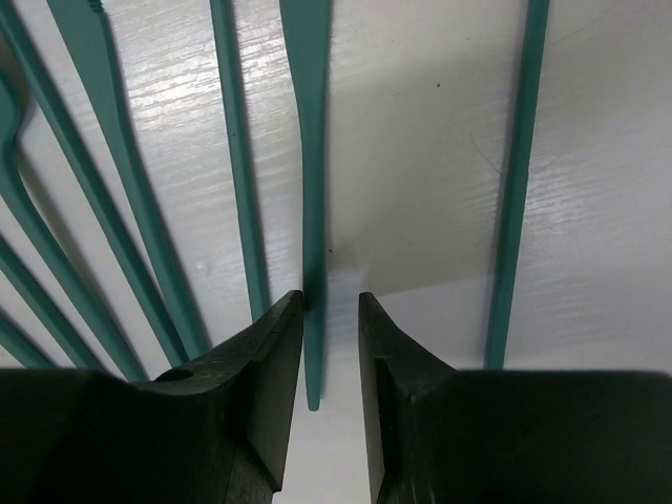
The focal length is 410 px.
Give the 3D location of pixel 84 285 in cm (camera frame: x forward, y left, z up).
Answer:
(16.0, 10.2, -1.4)

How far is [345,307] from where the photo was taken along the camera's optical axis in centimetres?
15.7

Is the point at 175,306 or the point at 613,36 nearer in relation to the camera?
the point at 613,36

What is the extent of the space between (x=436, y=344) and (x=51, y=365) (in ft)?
0.56

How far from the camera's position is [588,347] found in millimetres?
158

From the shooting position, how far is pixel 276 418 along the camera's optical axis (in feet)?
0.32

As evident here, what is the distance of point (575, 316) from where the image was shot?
15.2 cm

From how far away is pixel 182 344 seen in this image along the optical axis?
0.571ft

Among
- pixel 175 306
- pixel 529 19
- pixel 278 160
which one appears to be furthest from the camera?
pixel 175 306

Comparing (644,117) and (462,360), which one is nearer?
(644,117)

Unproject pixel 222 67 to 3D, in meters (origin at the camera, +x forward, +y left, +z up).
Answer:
(0.118, 0.035, 0.052)

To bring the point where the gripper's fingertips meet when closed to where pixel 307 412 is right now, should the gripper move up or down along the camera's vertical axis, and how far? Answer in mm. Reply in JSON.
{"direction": "down", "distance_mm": 56}

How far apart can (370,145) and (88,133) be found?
0.298 ft

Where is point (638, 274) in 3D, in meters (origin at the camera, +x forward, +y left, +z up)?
(0.141, -0.102, -0.009)

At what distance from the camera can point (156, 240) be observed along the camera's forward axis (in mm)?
147

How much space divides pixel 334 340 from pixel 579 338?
94 millimetres

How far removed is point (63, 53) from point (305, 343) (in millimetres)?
126

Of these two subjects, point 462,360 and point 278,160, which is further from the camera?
point 462,360

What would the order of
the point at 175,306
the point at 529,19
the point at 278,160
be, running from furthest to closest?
the point at 175,306 → the point at 278,160 → the point at 529,19

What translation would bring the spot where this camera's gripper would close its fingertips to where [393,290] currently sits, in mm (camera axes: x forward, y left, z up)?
(3, -24, 4)

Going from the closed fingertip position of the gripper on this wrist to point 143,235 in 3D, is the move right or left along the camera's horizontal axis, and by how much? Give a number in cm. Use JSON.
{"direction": "left", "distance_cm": 6.6}

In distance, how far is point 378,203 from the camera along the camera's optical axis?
136 mm

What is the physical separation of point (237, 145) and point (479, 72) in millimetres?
74

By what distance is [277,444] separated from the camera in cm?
10.0

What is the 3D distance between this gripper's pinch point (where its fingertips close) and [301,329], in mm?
14

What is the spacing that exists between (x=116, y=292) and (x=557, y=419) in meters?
0.17

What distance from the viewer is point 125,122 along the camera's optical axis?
0.13 m
